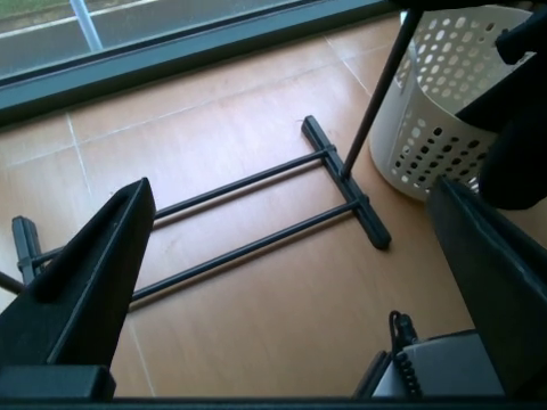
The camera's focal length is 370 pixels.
What's the camera's distance to point 378,187? -> around 41.1 inches
How far is point 268,194 from me, looking through this camera? -> around 39.2 inches
is the camera less than 10 inches away from point 325,329
Answer yes or no. -> no
Is it point 66,91 or point 260,288 that's closer to the camera? -> point 260,288
